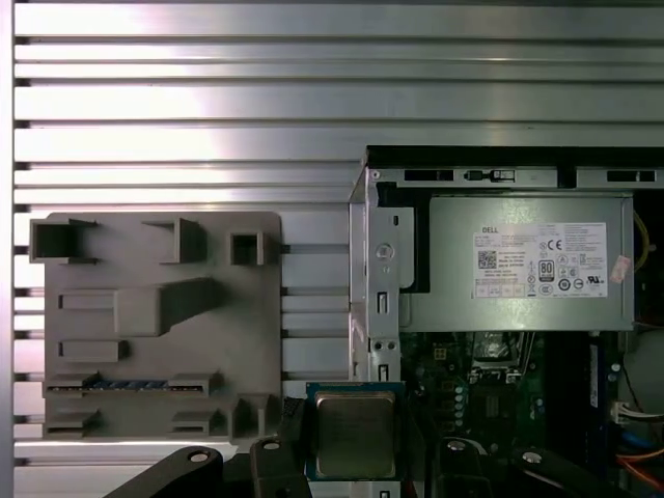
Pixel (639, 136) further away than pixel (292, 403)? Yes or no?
yes
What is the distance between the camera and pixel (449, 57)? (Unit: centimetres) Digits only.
39.2
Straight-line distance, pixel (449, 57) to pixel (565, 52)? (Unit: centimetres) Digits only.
11.4
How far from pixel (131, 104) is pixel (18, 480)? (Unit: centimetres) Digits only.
37.0
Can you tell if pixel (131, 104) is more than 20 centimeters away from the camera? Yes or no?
yes
